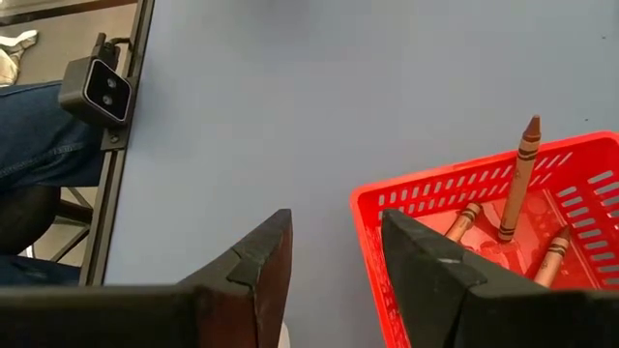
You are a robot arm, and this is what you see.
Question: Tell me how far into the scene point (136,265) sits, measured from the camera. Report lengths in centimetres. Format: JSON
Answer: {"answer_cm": 24.5}

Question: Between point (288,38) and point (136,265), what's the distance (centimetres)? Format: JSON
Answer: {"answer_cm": 24.4}

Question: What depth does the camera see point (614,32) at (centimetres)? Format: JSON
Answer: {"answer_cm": 25.6}

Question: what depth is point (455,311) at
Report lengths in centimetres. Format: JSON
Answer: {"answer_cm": 6.3}

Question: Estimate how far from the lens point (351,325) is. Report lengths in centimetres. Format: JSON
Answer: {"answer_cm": 20.7}

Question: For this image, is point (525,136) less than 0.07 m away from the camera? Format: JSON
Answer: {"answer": false}

